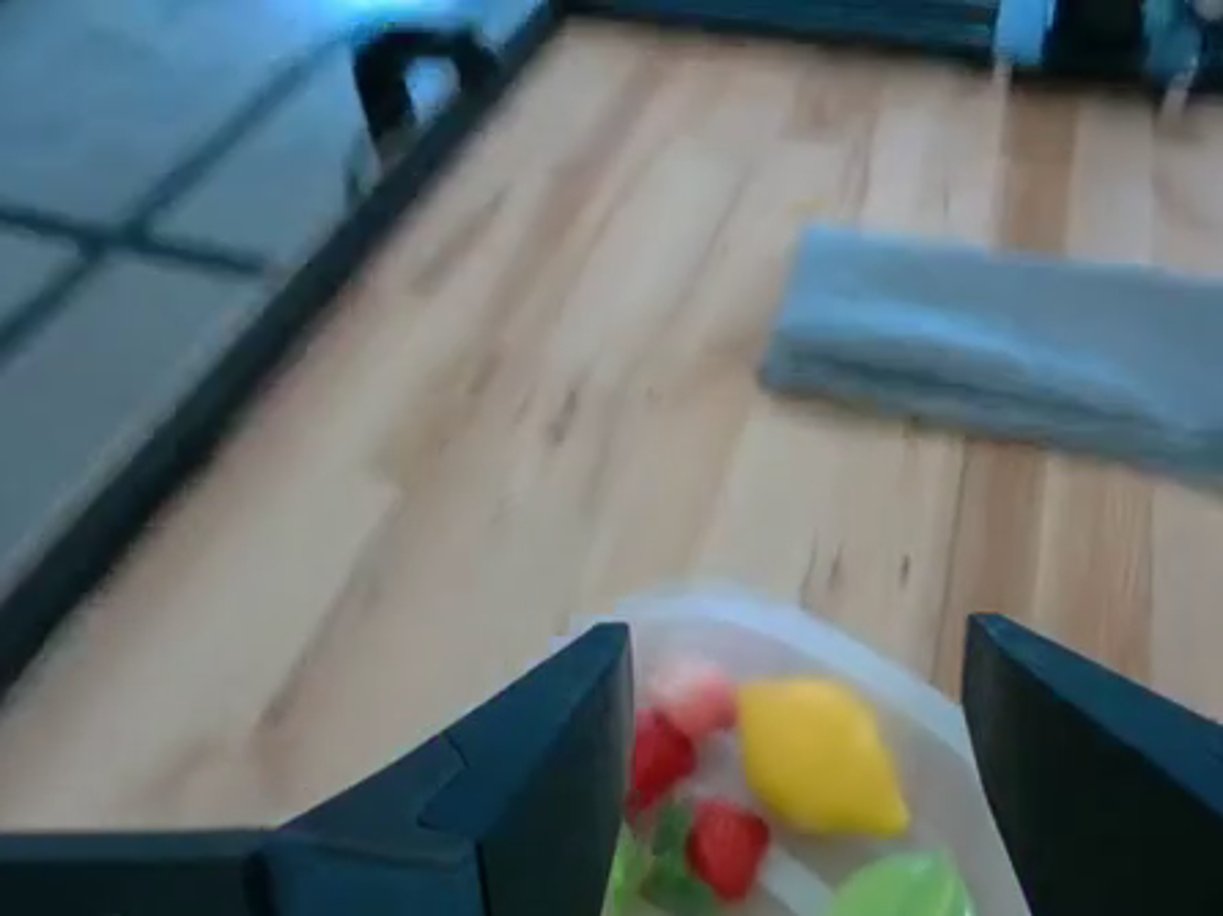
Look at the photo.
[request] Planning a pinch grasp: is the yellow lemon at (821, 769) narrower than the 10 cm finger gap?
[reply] yep
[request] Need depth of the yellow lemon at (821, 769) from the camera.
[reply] 26.2 cm
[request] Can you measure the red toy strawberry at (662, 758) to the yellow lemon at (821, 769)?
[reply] 5.0 cm
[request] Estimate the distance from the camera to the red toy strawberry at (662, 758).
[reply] 27.8 cm
